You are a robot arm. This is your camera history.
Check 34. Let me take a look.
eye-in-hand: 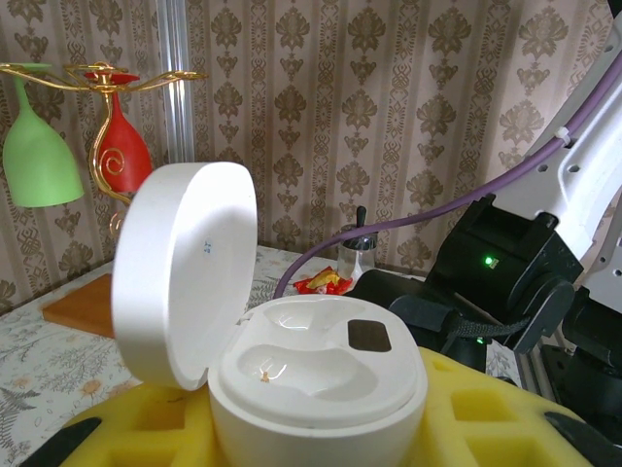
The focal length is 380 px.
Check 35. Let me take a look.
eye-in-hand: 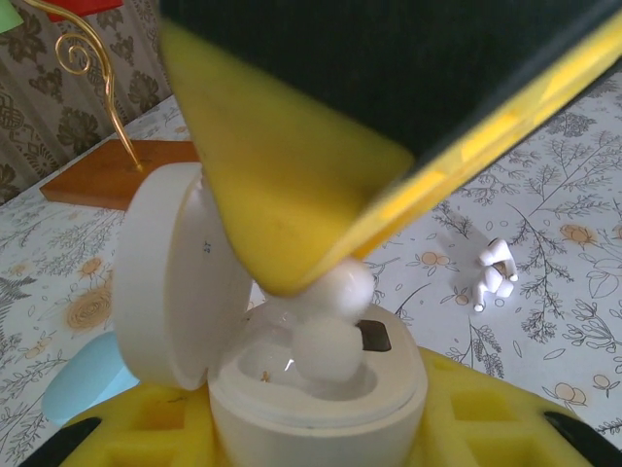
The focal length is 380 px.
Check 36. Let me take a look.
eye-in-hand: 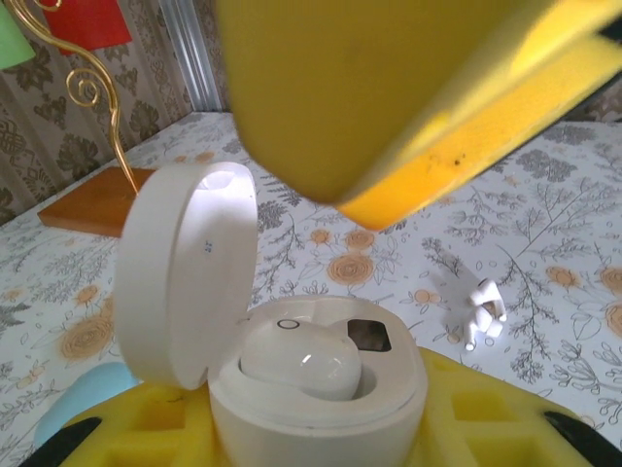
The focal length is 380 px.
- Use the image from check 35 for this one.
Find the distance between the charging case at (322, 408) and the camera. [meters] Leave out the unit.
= 0.054
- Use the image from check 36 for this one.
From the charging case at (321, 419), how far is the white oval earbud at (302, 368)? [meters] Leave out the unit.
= 0.010
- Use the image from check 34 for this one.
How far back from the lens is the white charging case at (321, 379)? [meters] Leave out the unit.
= 0.061
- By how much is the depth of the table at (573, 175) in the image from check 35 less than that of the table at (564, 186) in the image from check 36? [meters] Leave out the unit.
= 0.057
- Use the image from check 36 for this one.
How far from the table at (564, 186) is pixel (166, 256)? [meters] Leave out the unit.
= 0.431
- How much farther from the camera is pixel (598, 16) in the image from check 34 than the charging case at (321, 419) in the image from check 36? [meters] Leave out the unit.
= 0.509
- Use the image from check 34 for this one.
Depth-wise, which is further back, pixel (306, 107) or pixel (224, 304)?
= pixel (306, 107)
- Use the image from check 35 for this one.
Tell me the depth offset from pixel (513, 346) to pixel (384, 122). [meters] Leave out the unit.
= -0.185
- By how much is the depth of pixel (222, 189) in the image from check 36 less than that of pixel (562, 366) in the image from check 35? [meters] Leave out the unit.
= 0.130
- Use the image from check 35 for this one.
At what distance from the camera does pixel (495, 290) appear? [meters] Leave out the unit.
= 0.243
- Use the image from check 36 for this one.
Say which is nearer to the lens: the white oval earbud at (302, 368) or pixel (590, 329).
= white oval earbud at (302, 368)
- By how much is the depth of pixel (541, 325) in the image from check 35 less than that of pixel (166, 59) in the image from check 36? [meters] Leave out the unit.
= 0.466
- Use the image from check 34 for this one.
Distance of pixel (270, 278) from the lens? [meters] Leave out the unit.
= 0.686
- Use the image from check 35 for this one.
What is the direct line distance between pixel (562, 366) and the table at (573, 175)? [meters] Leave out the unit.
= 0.191
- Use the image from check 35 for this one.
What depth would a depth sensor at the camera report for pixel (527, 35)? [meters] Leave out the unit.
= 0.027
